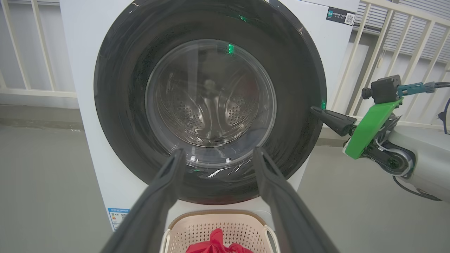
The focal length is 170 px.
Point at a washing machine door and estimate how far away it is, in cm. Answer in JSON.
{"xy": [119, 105], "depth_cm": 35.4}
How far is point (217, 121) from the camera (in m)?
0.452
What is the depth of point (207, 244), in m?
0.413
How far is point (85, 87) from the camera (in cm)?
35.0
